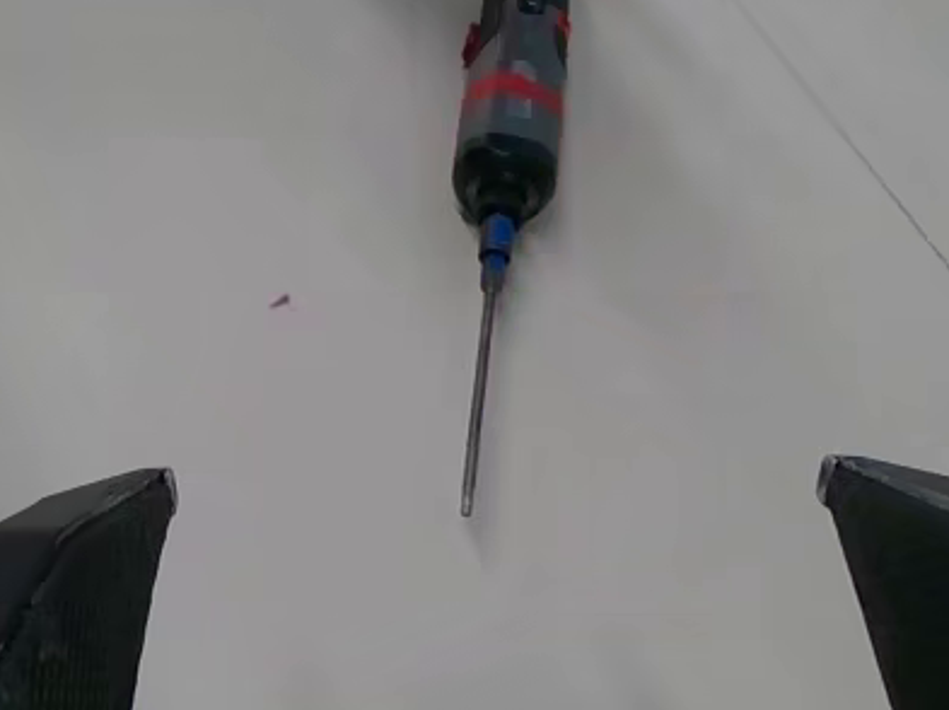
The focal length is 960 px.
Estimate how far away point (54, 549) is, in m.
0.073
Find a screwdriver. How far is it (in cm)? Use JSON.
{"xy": [517, 47], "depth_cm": 30.1}
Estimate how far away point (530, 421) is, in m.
0.263
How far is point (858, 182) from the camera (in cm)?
33.8
